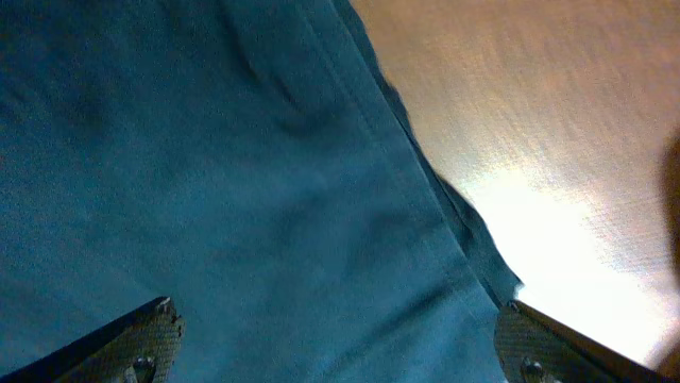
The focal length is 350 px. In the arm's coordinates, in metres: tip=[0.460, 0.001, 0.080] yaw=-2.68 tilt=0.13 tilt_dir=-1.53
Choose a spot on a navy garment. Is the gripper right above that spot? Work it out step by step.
Navy garment: at (220, 184)
Going straight down, the gripper lands at: (329, 207)
Error right in the picture ~ -0.053 m
Error up in the picture ~ 0.012 m
Picture right, in the arm's axes = (cos(yaw), sin(yaw)) = (cos(-2.68), sin(-2.68)) = (-0.895, -0.445)
Picture up, in the arm's axes = (-sin(yaw), cos(yaw)) = (0.445, -0.895)
Move = error right * picture right + error up * picture up = -0.053 * (-0.895, -0.445) + 0.012 * (0.445, -0.895) = (0.053, 0.013) m
Target = tip + move = (0.460, 0.001) + (0.053, 0.013) = (0.513, 0.014) m
Length of the move = sqrt(0.053**2 + 0.013**2) = 0.055 m
Lined up (within 0.02 m)? 0.055 >= 0.02, so no
